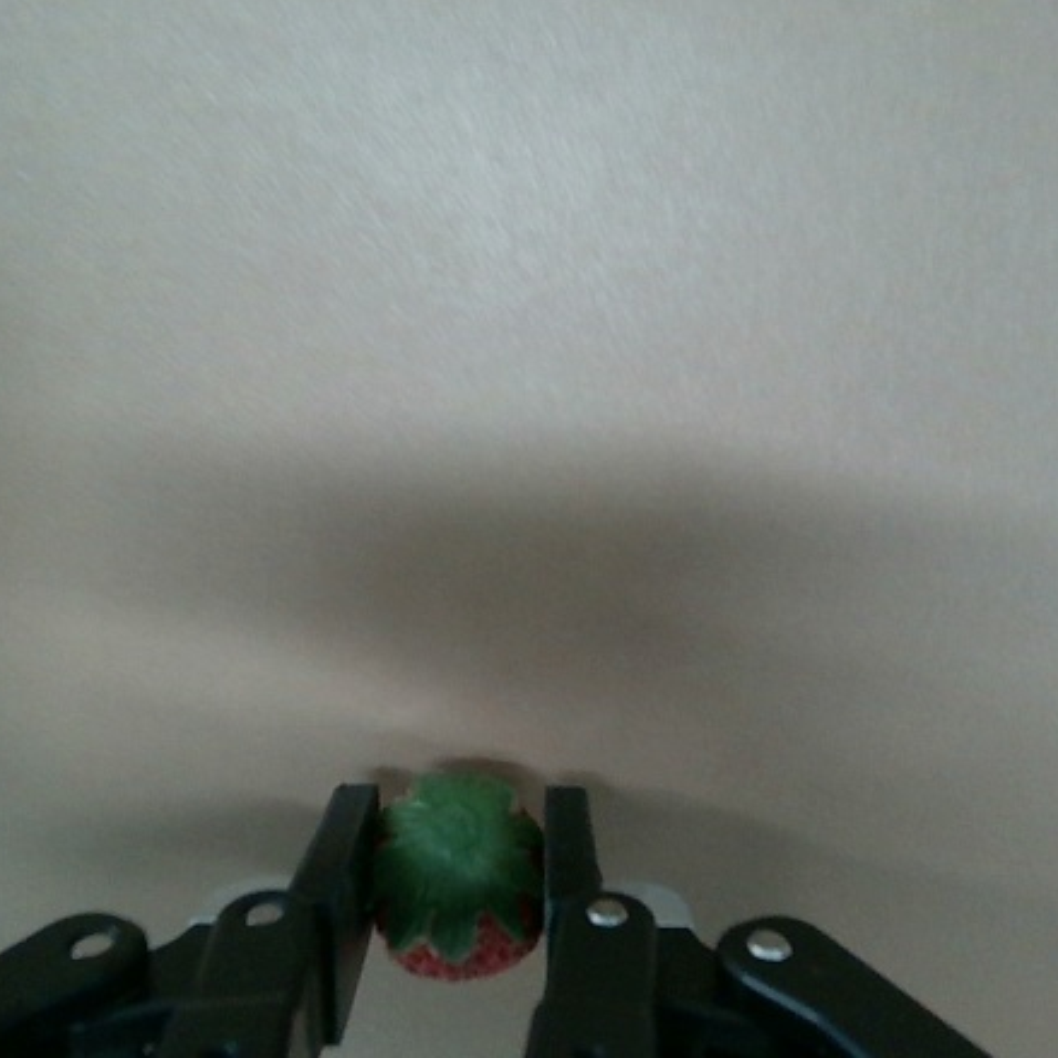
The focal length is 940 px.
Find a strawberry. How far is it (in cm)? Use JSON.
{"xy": [456, 854], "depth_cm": 14.3}
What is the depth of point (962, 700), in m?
0.160
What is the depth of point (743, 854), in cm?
16.6
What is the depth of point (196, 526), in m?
0.162
